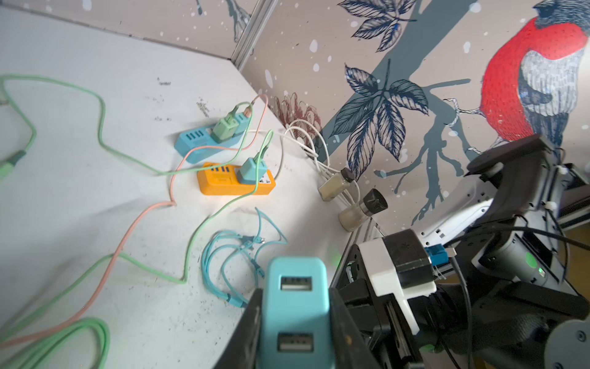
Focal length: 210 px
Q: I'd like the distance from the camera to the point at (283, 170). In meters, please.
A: Maybe 0.581 m.
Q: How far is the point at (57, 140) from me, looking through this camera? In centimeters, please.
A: It's roughly 27.5 cm from the lens.
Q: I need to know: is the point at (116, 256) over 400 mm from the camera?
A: no
